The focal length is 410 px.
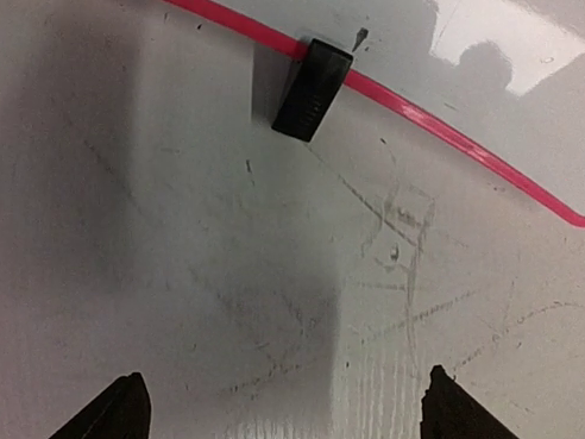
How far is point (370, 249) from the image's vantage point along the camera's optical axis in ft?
0.49

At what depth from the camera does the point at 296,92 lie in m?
0.12

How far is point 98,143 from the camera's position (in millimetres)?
125

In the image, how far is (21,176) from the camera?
0.12 meters

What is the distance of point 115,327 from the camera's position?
0.12 m

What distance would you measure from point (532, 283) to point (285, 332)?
0.405 ft

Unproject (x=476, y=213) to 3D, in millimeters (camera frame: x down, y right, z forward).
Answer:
(-2, 80, 164)

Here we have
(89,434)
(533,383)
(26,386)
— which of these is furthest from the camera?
(533,383)

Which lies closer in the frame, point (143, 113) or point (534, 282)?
point (143, 113)

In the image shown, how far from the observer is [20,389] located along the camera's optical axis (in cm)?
10.9

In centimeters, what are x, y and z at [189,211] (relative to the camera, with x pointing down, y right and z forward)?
(-0.3, -3.4, 13.2)

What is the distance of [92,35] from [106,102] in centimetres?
2.9

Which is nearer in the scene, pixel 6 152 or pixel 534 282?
pixel 6 152

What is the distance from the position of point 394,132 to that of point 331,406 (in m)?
0.11

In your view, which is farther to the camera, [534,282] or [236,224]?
[534,282]

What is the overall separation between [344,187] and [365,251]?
0.98 inches

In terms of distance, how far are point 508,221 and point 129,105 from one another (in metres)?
0.17

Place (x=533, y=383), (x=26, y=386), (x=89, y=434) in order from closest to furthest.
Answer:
(x=89, y=434)
(x=26, y=386)
(x=533, y=383)

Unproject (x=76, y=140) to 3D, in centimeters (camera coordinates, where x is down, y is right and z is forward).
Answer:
(-2.6, -7.4, 12.3)

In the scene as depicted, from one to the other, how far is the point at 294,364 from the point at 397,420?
0.05m

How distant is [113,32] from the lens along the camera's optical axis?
0.13 meters

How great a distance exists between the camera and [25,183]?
0.383ft

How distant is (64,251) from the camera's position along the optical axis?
0.12 metres
